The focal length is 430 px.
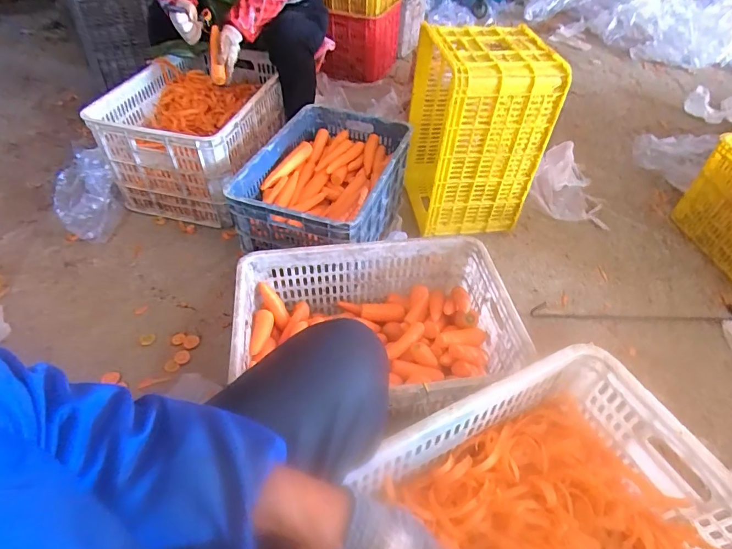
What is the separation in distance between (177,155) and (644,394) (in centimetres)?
122.2

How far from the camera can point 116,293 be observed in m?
1.197

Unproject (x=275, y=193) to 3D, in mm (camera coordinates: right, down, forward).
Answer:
(-258, -231, 1227)

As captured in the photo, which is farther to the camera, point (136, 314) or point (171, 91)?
point (171, 91)

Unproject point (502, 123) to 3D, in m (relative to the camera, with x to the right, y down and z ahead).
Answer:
(0.352, -0.391, 1.111)

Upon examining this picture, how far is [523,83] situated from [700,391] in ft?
2.768

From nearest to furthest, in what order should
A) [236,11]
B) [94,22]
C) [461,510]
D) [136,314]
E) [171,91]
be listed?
[461,510], [136,314], [236,11], [171,91], [94,22]

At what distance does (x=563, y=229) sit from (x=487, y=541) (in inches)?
44.25

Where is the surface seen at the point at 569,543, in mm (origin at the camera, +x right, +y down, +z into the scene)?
(302, 401, 641)

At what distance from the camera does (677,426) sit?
62.8 centimetres

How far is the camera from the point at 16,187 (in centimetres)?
147.7

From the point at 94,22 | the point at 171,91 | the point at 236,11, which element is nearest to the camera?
the point at 236,11

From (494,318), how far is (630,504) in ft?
1.245

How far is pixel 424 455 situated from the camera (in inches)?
26.22

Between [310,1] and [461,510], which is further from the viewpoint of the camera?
[310,1]

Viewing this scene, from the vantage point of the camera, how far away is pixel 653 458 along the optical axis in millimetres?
665

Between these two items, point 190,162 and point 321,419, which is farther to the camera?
point 190,162

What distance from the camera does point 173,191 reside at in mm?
1323

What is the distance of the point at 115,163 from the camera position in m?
1.299

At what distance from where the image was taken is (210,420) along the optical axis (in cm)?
36.2

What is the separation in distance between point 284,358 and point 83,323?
0.919 m

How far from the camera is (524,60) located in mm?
1059

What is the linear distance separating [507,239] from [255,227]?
80.8 cm
